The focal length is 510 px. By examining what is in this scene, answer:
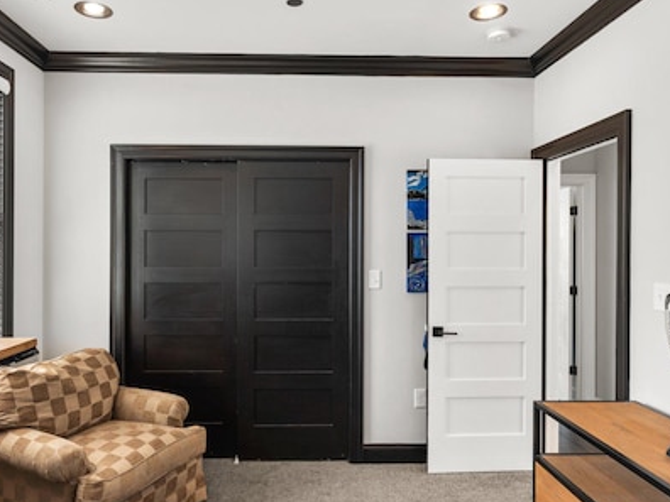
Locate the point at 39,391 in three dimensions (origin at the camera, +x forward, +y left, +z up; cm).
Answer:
(230, 138, -65)

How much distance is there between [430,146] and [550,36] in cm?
88

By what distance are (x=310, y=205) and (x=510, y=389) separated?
1.66 metres

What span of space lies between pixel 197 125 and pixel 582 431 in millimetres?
2586

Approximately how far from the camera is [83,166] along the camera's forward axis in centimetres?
310

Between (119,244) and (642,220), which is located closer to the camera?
(642,220)

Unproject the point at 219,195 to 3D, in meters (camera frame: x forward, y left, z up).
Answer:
(3.22, 0.74, 0.35)

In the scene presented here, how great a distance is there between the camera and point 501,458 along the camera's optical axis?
10.4 feet

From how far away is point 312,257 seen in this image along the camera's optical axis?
3.28 metres

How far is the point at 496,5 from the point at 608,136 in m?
0.84

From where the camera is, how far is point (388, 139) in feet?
10.8

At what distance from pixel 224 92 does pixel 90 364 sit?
1786mm

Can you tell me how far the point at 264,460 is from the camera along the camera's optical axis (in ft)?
10.6

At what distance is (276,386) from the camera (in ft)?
10.8

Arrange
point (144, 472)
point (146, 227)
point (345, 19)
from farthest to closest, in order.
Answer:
point (146, 227), point (345, 19), point (144, 472)

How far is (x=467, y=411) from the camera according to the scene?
3.17 meters

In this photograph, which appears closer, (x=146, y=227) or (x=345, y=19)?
(x=345, y=19)

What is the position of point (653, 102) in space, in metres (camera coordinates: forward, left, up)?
(2.28, -1.35, 0.63)

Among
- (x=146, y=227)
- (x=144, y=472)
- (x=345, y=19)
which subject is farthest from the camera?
(x=146, y=227)

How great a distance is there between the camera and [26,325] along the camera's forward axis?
2.87m

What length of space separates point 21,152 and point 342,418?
2502mm

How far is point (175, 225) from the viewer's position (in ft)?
10.5
